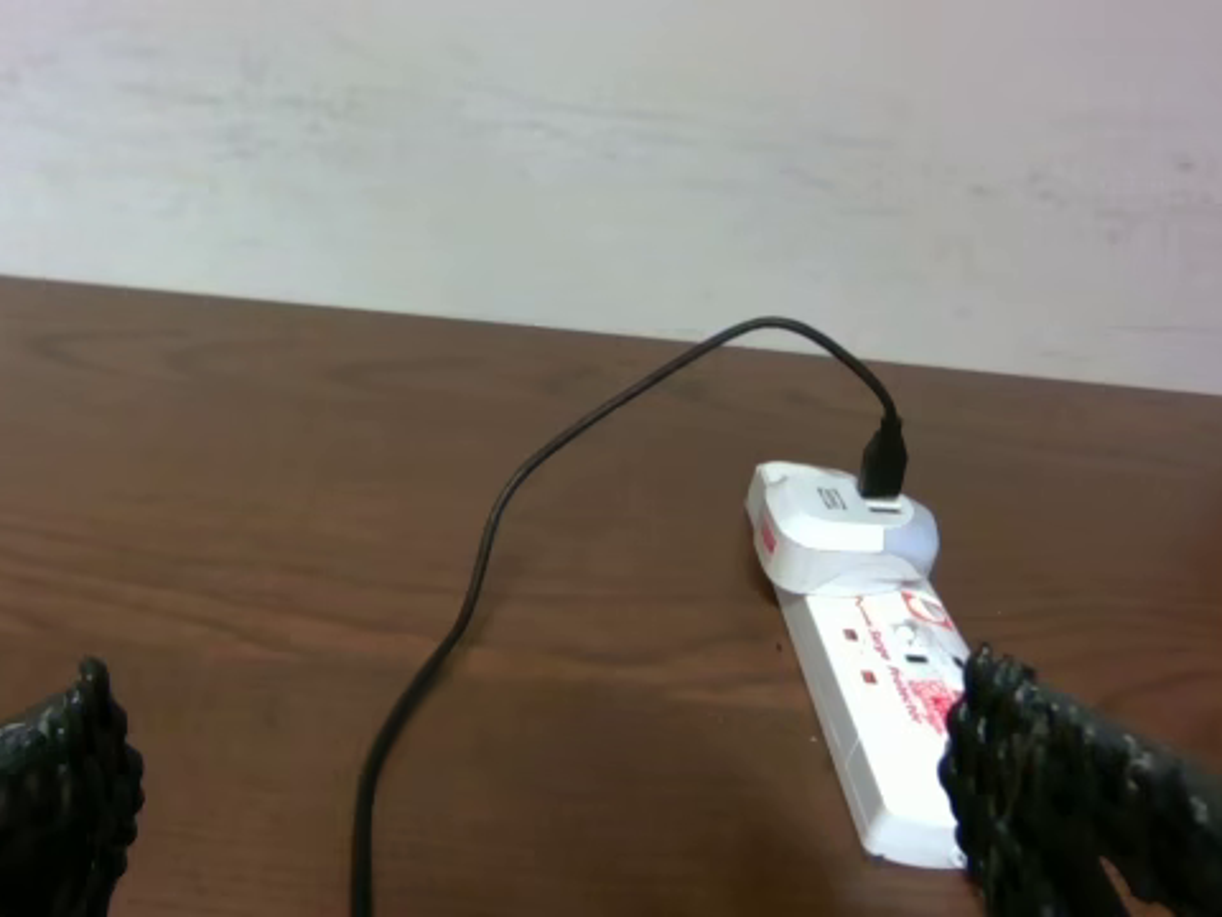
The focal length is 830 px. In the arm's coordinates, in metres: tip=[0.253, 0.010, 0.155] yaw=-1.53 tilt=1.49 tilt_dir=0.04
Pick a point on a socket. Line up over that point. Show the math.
Socket: at (887, 681)
Going straight down, the gripper lands: below the image
Gap right in the image ≈ 0.140 m
Gap up in the image ≈ 0.158 m
Image right, in the arm's axes = (cos(yaw), sin(yaw)) = (cos(-1.53), sin(-1.53)) = (0.041, -0.999)
Image up, in the arm's axes = (-sin(yaw), cos(yaw)) = (0.999, 0.041)
Move = gap right × image right + gap up × image up = 0.140 × (0.041, -0.999) + 0.158 × (0.999, 0.041) = (0.164, -0.133) m
Target = tip + move = (0.253, 0.010) + (0.164, -0.133) = (0.417, -0.123) m
Length of the move = √(0.164² + (-0.133)²) = 0.211 m
Already lined up (within 0.02 m)? 0.211 ≥ 0.02, so no
